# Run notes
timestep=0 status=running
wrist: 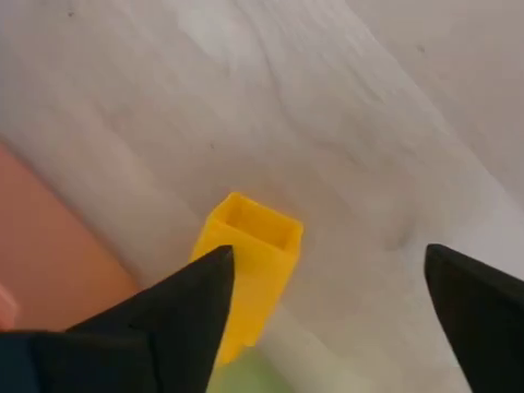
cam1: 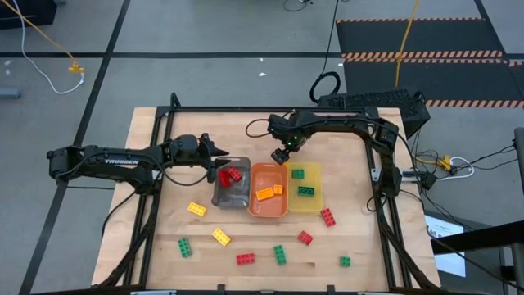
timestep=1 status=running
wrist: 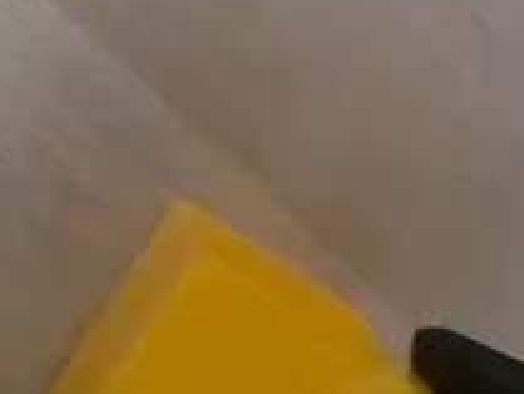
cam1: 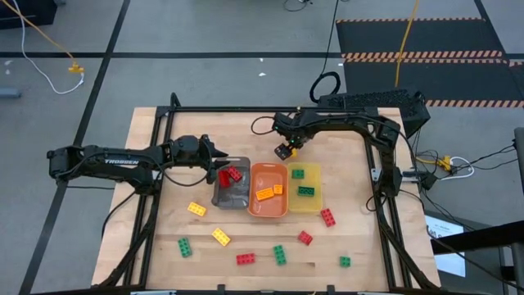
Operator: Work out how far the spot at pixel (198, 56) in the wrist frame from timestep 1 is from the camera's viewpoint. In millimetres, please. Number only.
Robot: 109
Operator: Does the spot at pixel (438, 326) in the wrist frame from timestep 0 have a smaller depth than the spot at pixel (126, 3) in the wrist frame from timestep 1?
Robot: no
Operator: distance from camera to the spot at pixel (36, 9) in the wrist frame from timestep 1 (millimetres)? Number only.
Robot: 104
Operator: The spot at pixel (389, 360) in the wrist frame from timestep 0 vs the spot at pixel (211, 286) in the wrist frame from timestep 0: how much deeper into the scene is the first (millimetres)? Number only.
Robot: 58
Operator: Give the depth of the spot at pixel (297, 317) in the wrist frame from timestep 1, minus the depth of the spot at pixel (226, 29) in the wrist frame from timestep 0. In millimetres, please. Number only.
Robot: -33
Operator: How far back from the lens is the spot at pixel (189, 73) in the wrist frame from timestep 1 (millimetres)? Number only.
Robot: 109
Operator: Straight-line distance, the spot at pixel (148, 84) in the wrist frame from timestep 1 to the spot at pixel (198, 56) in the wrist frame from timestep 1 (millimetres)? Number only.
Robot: 8
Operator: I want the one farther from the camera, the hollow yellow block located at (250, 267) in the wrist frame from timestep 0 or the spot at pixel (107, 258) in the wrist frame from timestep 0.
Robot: spot at pixel (107, 258) in the wrist frame from timestep 0
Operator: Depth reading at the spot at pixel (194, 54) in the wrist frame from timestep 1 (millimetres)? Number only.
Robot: 109
